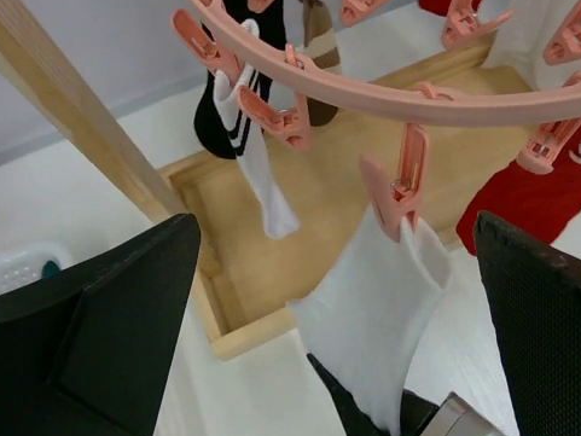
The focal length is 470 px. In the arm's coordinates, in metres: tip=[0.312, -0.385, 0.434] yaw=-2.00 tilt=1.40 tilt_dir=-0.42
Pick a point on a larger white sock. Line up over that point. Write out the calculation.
Larger white sock: pixel (365, 320)
Where the gripper would land: (346, 324)
Error right in the picture ≈ 0.011 m
Error up in the picture ≈ 0.000 m
Picture right, in the arm's axes = (cos(yaw), sin(yaw)) = (cos(-2.00), sin(-2.00)) = (-0.416, -0.909)
Picture up, in the arm's axes = (-sin(yaw), cos(yaw)) = (0.909, -0.416)
Move = error right * picture right + error up * picture up = 0.011 * (-0.416, -0.909) + 0.000 * (0.909, -0.416) = (-0.005, -0.010) m
Target = tip + move = (0.312, -0.385) + (-0.005, -0.010) = (0.307, -0.395) m
Distance to move = sqrt((-0.005)^2 + (-0.010)^2) = 0.011 m
Lined up to begin with (within 0.02 m)? 0.011 < 0.02, so yes
